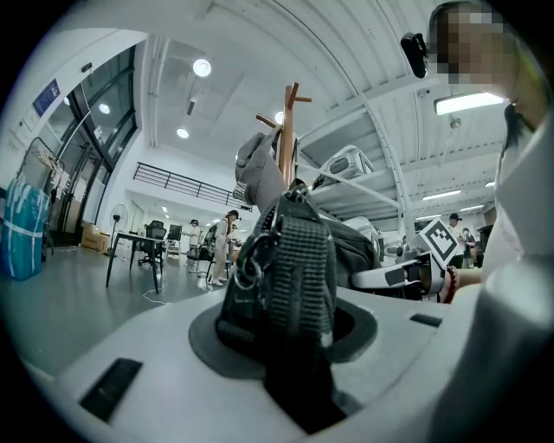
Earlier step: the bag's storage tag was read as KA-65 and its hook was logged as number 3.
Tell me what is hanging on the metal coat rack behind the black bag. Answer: The coat rack is wooden rather than metal, and a grey cap hangs on it.
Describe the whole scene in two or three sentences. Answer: A fisheye view shows a bright indoor workspace with a white ceiling, a grey floor and several people in the background. A black bag with a ribbed strap fills the centre, in front of a wooden coat rack with a grey cap hanging on it. A person with a blurred face stands close by on the right, next to a device bearing a black-and-white square marker, and a blue wrapped bundle stands at the far left.
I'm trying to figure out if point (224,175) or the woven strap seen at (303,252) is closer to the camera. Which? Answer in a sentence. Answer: The woven strap seen at (303,252) sits closer.
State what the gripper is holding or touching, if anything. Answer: A black bag with a ribbed strap is right in front of the gripper, but whether it is gripped isn't clear.
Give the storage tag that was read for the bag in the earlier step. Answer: KA-65
